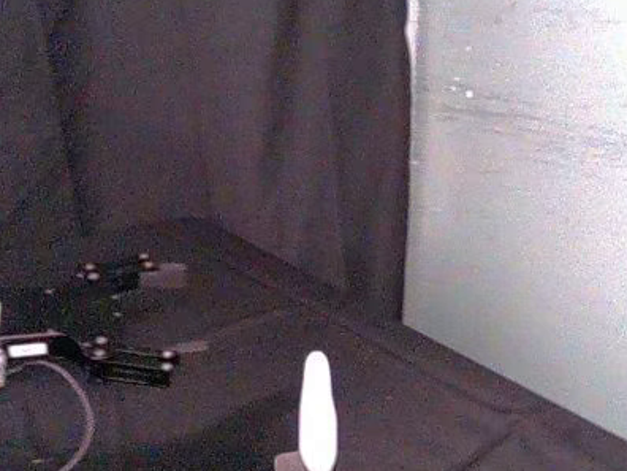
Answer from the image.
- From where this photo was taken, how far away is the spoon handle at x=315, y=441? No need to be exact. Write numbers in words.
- Fifteen centimetres
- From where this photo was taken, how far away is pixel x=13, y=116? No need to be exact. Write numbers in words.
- Seventy-seven centimetres
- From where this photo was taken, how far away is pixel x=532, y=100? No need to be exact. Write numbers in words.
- Eighty-one centimetres
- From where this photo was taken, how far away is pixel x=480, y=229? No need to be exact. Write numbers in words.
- Ninety-two centimetres
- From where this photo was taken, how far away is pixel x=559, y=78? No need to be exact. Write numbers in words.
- Seventy-seven centimetres
